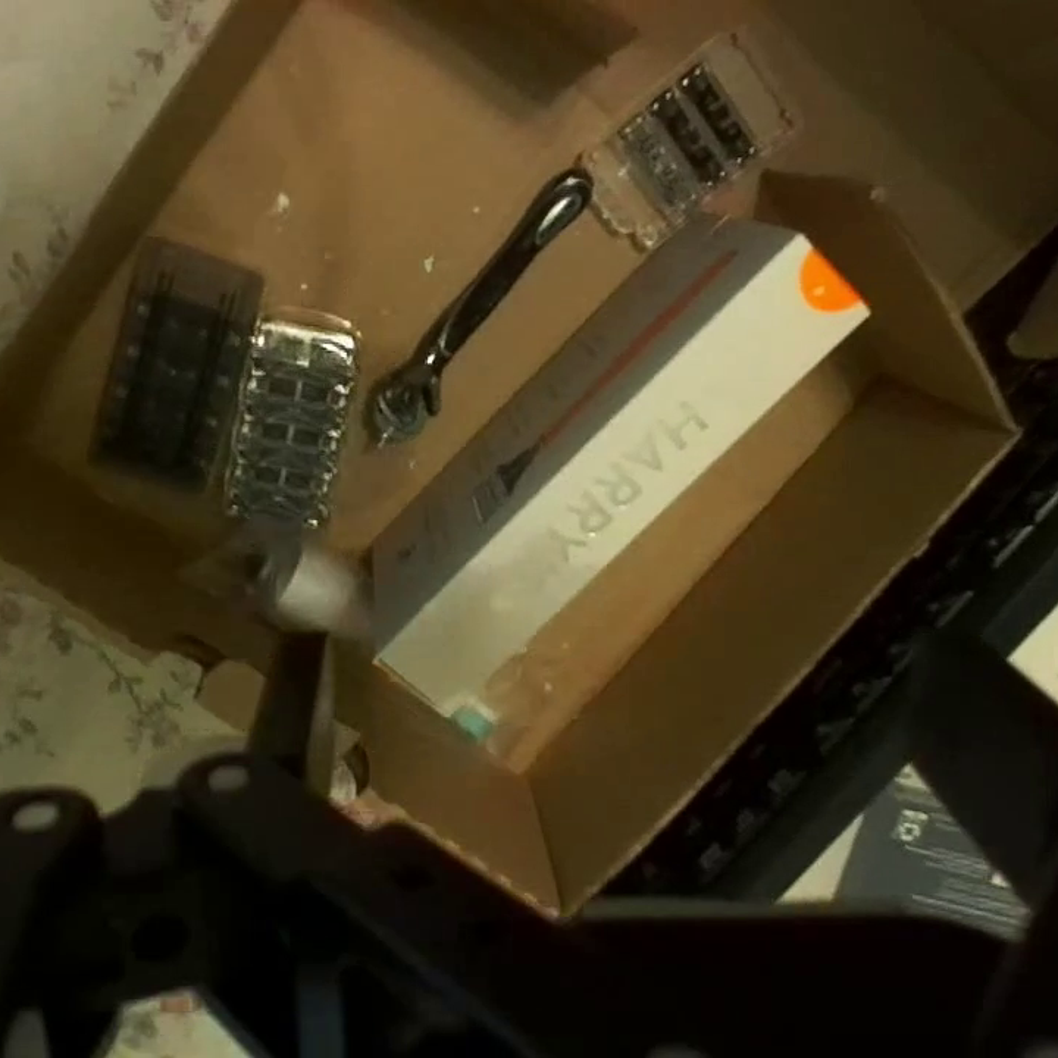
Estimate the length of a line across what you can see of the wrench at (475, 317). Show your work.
Real size: about 13.3 cm
Edges: (372, 440), (593, 177)
Apparent size = sqrt((593 - 372)^2 + (440 - 177)^2) = 344 px
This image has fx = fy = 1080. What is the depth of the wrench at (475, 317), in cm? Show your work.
Depth = focal length * real size / apparent size = 1080 * 13.3 / 344 = 41.8 cm
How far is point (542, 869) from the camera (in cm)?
43.8
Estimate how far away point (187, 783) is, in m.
0.114
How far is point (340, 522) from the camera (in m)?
0.464
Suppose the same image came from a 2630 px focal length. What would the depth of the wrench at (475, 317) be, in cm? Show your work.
Depth = focal length * real size / apparent size = 2630 * 13.3 / 344 = 101.7 cm
